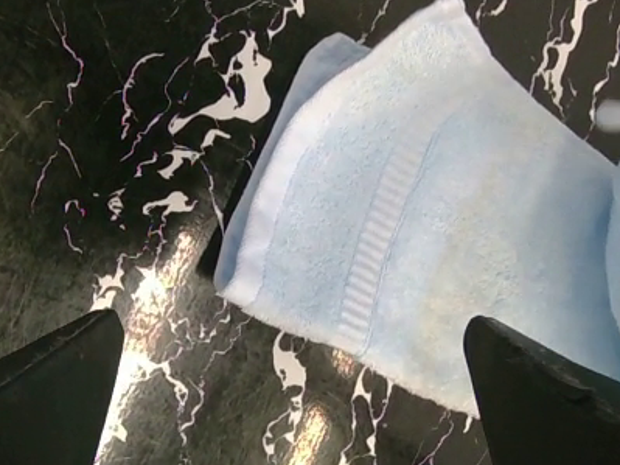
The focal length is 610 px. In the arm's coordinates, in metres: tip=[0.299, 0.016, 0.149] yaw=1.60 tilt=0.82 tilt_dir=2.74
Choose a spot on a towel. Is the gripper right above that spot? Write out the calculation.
Towel: pixel (417, 201)
Where the gripper would land: (170, 255)
Gap right in the picture ≈ 0.130 m
Gap up in the picture ≈ 0.022 m
Picture right, in the arm's axes = (cos(yaw), sin(yaw)) = (cos(1.60), sin(1.60)) = (-0.029, 1.000)
Picture up, in the arm's axes = (-sin(yaw), cos(yaw)) = (-1.000, -0.029)
Move = gap right × picture right + gap up × picture up = 0.130 × (-0.029, 1.000) + 0.022 × (-1.000, -0.029) = (-0.026, 0.129) m
New position = tip + move = (0.299, 0.016) + (-0.026, 0.129) = (0.273, 0.145) m
Distance to move = √((-0.026)² + 0.129²) = 0.132 m
Lined up (within 0.02 m)? 0.132 ≥ 0.02, so no
